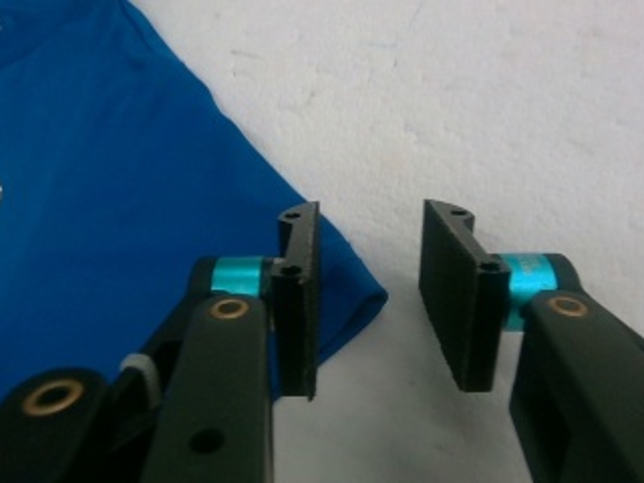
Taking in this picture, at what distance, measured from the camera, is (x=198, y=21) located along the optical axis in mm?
187

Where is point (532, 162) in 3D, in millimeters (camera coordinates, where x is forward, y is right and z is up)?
(117, 57, 21)

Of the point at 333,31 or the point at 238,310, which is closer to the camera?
the point at 238,310

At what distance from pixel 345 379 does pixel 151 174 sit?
0.303 ft

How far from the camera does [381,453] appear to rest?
96 millimetres

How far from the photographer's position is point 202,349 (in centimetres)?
6.1

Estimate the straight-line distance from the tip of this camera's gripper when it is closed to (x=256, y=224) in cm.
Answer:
3.0

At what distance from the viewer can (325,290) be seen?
0.11m

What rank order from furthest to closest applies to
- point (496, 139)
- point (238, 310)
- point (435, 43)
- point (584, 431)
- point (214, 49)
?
point (214, 49) > point (435, 43) > point (496, 139) > point (238, 310) > point (584, 431)

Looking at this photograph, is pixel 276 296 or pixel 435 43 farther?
pixel 435 43

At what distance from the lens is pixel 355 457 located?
0.319 feet

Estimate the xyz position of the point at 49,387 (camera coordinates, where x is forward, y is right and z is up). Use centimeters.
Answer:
(5.6, -3.5, -1.9)

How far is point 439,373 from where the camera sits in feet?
0.33

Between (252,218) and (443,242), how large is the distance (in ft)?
0.18

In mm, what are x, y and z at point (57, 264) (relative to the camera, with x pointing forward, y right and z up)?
(139, -84, -7)

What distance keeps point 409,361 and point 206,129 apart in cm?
10.0

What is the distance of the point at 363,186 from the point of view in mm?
128

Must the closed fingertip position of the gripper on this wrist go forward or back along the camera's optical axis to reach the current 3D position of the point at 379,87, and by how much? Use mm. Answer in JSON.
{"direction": "forward", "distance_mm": 31}

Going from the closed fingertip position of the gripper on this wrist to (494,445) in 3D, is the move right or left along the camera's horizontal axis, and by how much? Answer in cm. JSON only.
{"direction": "right", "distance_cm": 2.6}

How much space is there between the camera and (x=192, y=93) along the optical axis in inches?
6.23

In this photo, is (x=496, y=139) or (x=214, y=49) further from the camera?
(x=214, y=49)

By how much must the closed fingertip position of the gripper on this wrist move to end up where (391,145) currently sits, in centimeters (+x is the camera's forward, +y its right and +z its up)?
(1.9, 1.1, 3.5)

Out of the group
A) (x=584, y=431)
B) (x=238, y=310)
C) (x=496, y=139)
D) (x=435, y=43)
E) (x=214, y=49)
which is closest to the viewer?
(x=584, y=431)

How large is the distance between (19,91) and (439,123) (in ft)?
0.60

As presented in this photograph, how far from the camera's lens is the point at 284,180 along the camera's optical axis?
13.5 centimetres

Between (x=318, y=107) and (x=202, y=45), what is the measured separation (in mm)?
68

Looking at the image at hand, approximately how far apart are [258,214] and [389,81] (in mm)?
65
